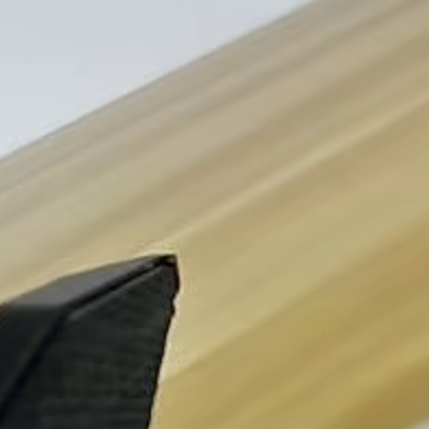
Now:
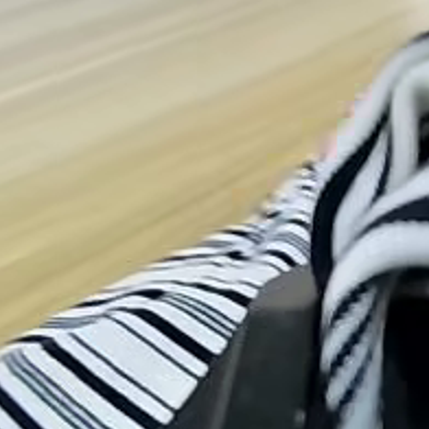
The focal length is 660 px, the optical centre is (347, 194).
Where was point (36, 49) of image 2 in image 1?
[383, 77]
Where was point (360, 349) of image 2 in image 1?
moved
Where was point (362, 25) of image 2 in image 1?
out of view
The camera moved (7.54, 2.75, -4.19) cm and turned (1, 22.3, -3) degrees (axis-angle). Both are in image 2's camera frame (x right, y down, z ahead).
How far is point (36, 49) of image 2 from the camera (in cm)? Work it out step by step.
Match in image 1: (383, 77)
Lens distortion: small
With the camera's turn undone = (383, 77) rotated by (-1, -22.3, 3) degrees = (124, 78)
Parallax in x = 124 - 36 = 88 px
Pixels from centre = 124 - 347 = -223 px
Depth = (focal length × move right - pixels from centre × move ahead) / parallax = (660 × 7.54 - (-223) × (-4.19)) / 88 = (4976.4 - 934.37) / 88 = 4042.03 / 88 = 45.9 cm
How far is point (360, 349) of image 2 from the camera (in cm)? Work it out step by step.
Match in image 1: it moved, so can't triangulate
Depth ≈ 6.8 cm
